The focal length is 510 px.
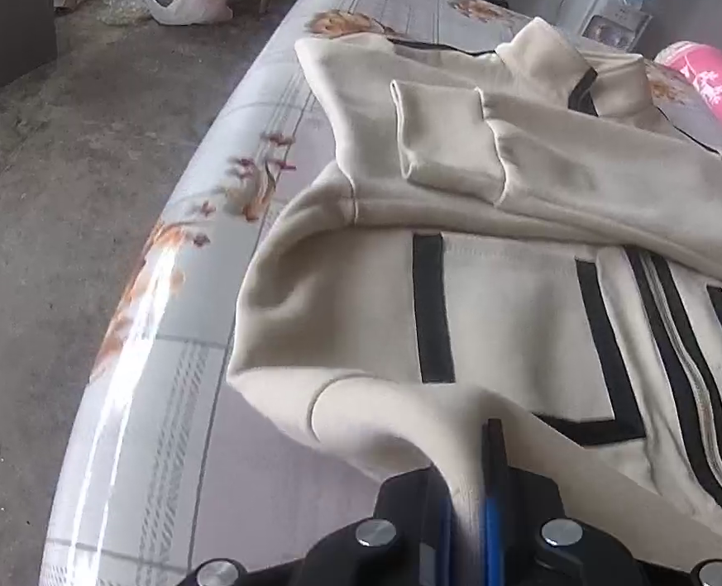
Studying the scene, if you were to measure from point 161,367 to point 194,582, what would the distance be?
0.158 meters

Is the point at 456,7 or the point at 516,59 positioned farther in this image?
the point at 456,7

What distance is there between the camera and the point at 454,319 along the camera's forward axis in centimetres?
25.4

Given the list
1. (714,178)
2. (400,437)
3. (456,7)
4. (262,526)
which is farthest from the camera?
(456,7)

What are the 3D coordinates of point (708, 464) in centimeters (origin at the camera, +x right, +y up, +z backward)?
(19.0, -9.7, -22.4)

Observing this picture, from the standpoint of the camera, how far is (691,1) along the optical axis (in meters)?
1.607

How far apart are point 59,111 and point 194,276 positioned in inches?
43.93

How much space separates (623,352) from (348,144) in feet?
0.675

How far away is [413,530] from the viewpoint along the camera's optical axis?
83mm

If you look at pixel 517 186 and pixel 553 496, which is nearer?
pixel 553 496

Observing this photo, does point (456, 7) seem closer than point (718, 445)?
No

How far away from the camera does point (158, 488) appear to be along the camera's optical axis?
181 millimetres

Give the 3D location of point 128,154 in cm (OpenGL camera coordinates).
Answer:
(-51.1, 29.4, -98.9)

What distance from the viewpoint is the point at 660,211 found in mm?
347

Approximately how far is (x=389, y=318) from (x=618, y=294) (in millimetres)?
157

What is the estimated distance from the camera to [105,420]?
0.199m

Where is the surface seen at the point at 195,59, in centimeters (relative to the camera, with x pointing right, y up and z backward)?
(-48.5, 63.8, -125.8)

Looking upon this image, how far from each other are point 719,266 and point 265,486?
36.3 centimetres

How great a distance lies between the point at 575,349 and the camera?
26.0cm

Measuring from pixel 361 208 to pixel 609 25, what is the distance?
192.3 centimetres

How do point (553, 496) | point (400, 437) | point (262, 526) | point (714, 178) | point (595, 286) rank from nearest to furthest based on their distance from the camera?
1. point (553, 496)
2. point (400, 437)
3. point (262, 526)
4. point (595, 286)
5. point (714, 178)

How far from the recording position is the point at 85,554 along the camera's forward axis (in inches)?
6.31

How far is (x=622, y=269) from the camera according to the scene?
1.021ft
